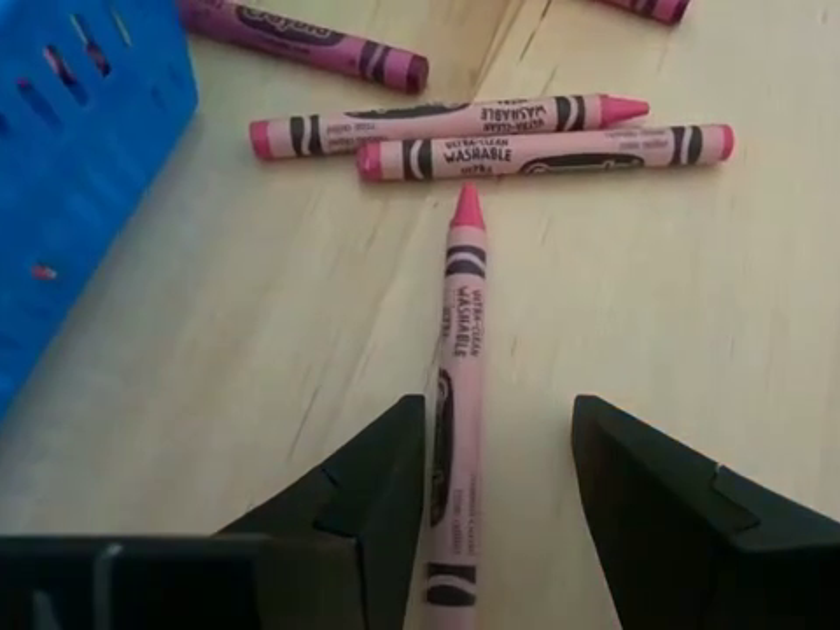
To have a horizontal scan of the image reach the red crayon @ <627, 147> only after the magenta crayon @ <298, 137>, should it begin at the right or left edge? Left.
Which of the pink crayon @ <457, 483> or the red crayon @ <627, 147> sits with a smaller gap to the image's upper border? The red crayon.
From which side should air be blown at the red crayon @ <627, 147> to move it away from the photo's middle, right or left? Left.
